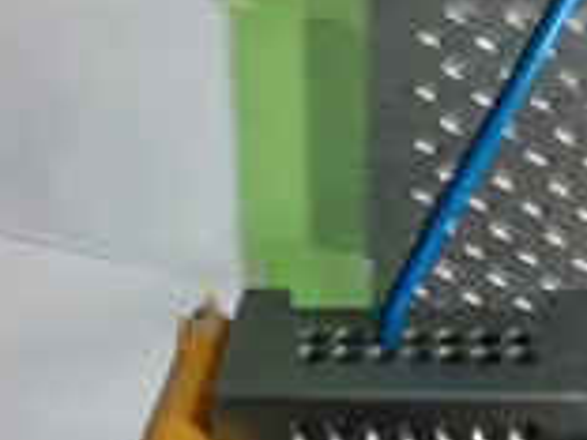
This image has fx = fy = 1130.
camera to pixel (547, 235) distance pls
About 15.6 inches.
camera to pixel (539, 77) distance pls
About 14.7 inches.
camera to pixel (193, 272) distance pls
About 18.1 inches.
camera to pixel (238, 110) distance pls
About 16.4 inches.
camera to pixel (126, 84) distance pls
About 16.9 inches.
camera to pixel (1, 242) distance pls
About 19.2 inches.
